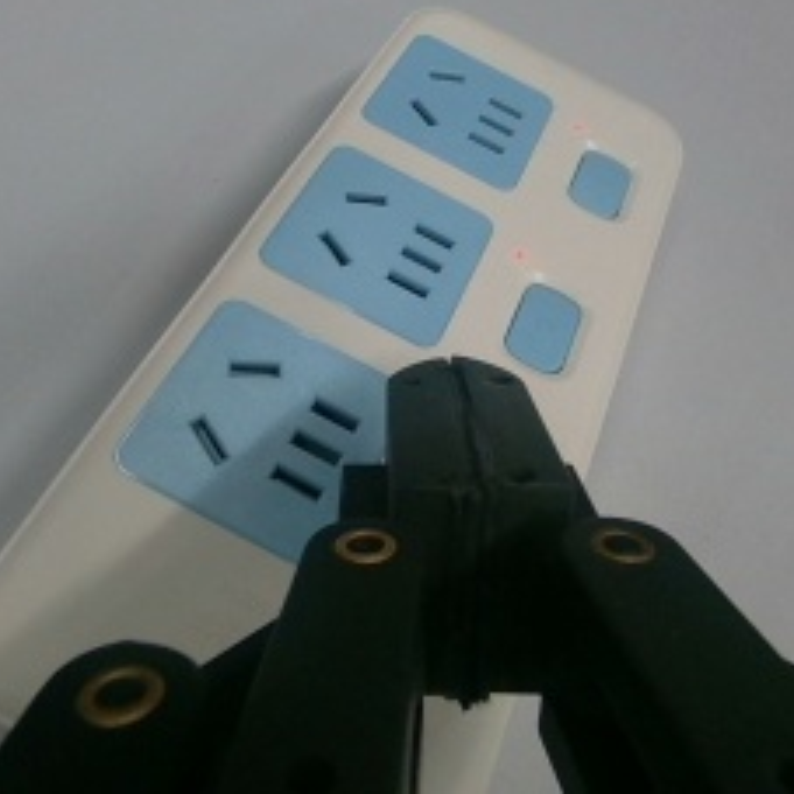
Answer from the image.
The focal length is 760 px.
1. Suppose you stand behind the camera facing the same way. Which shoulder, right or left, is the blue switch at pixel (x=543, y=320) closer to?
(a) left
(b) right
(b)
2. If this image were split down the middle into two tiles, which tile would lack the blue switch, left or right?
(a) left
(b) right
(a)
